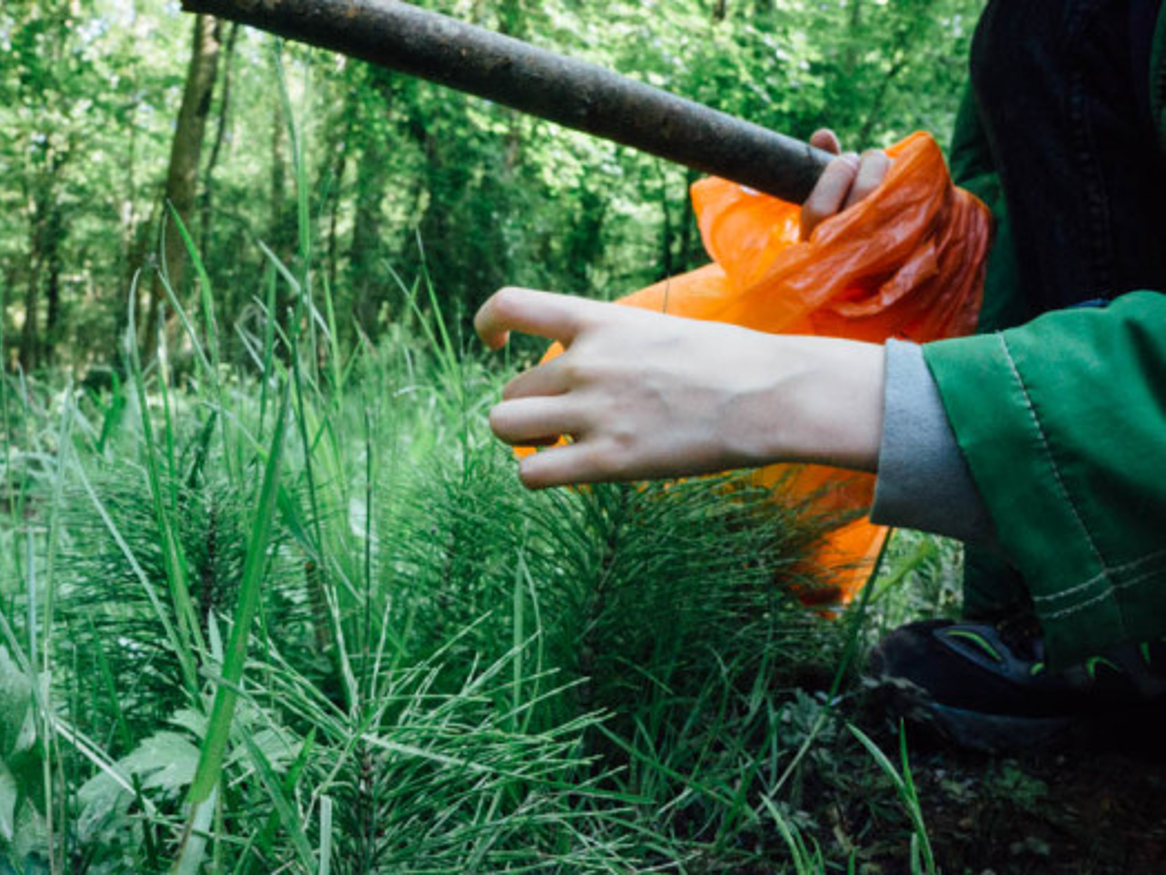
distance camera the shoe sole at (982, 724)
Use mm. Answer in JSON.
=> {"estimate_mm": 593}
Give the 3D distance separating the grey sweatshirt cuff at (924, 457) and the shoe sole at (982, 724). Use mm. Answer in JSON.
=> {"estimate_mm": 298}
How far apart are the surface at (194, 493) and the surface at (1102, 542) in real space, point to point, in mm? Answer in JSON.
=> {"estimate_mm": 372}
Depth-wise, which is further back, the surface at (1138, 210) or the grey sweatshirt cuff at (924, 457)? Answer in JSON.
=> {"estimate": "surface at (1138, 210)"}
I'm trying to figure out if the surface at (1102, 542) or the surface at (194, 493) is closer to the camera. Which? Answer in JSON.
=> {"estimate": "surface at (1102, 542)"}
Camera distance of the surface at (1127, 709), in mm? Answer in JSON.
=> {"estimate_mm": 591}
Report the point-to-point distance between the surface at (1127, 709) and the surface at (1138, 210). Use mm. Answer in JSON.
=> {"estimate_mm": 296}
